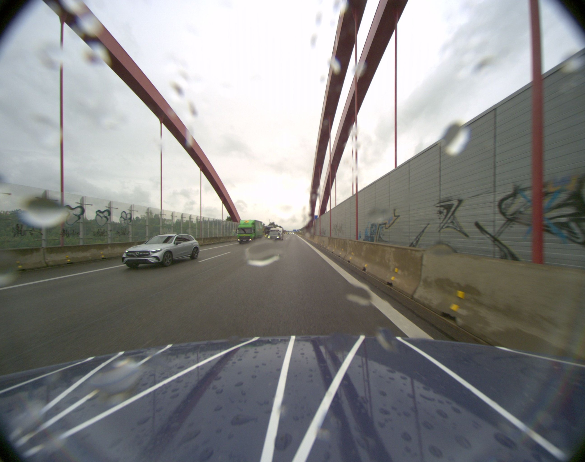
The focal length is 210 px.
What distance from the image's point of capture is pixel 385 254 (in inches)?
227

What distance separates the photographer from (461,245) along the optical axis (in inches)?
251

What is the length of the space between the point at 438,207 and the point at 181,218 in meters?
26.0

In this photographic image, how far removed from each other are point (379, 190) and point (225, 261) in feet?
34.0

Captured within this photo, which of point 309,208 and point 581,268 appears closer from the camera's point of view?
point 581,268

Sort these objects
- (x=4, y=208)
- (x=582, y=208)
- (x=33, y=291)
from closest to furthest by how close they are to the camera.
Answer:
(x=582, y=208) < (x=33, y=291) < (x=4, y=208)

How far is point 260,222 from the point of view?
36.4 m

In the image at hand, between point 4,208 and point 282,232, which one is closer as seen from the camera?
point 4,208

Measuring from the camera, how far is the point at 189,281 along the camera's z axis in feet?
24.0

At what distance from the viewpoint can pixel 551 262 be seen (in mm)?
3452

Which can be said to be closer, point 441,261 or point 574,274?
point 574,274

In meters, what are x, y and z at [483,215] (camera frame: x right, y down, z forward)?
(5.13, -0.47, 5.55)

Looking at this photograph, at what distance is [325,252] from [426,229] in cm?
825

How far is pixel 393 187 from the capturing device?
10741 mm

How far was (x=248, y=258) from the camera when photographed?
1323cm

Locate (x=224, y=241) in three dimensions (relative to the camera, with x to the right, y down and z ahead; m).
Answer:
(-12.18, 1.52, 35.91)

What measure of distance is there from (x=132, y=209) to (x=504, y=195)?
2258 cm

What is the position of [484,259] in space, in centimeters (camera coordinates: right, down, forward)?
(520, 72, 561)

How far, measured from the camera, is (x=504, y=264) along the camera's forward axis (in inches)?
198

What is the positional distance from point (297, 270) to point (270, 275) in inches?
56.4

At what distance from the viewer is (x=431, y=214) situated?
7.70 m

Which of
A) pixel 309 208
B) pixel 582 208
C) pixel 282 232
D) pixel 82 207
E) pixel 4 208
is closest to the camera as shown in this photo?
pixel 582 208

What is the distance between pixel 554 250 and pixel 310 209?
145ft
